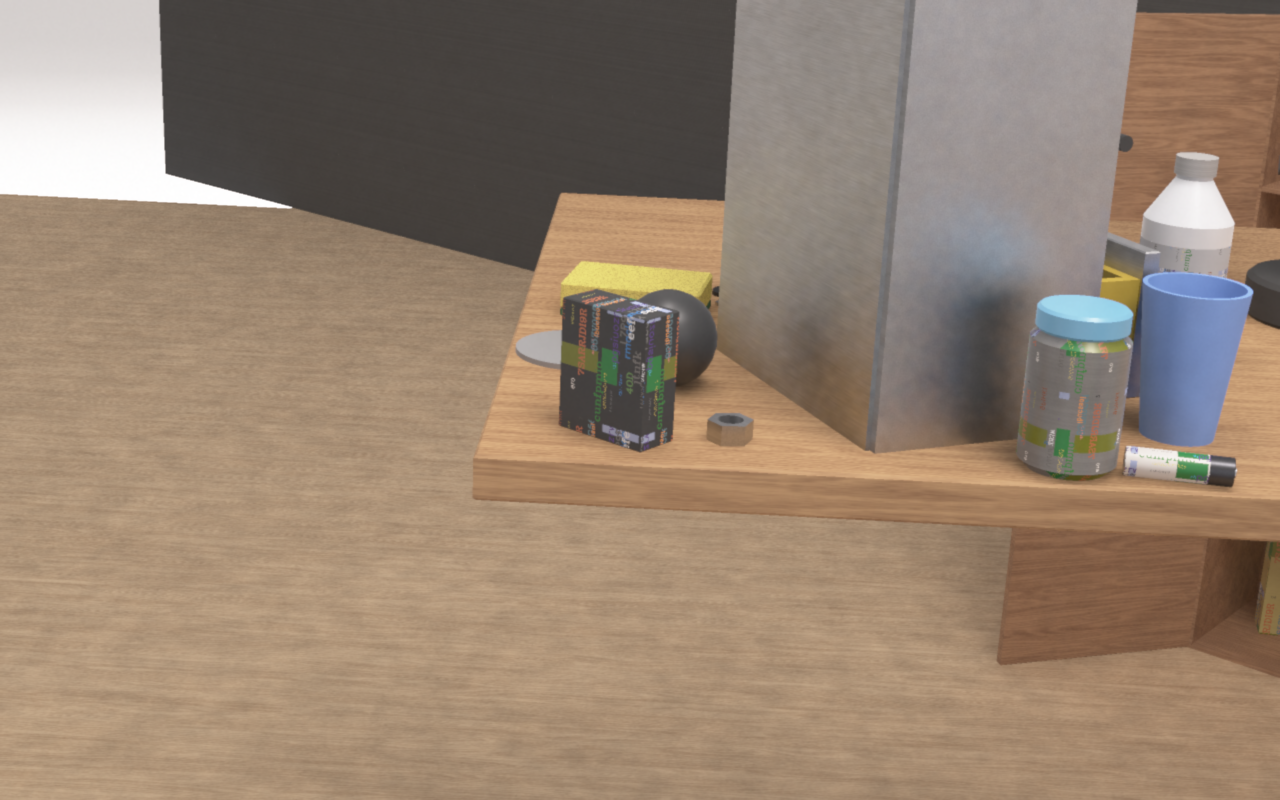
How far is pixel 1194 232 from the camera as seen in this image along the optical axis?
4.330 ft

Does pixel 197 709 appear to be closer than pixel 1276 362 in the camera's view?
No

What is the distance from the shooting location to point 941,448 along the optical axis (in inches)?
45.78

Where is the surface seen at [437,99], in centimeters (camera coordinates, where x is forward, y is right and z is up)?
(535.5, -59.0, 87.5)

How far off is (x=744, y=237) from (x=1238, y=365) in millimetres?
391

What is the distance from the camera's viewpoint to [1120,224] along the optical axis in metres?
1.821

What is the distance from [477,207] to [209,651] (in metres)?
2.636

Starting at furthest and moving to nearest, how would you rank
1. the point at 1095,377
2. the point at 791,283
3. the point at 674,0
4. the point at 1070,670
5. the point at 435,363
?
the point at 674,0 → the point at 435,363 → the point at 1070,670 → the point at 791,283 → the point at 1095,377

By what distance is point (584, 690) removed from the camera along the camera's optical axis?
111.35 inches

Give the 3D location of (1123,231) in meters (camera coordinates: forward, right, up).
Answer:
(1.791, 0.471, 0.164)

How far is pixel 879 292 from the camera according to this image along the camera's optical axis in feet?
3.672

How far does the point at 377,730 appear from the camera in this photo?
8.793ft

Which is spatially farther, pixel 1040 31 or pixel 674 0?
pixel 674 0

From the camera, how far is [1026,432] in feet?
3.684

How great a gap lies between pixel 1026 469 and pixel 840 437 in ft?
0.391

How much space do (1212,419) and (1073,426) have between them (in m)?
0.138

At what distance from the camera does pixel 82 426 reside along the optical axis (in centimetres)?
385.4
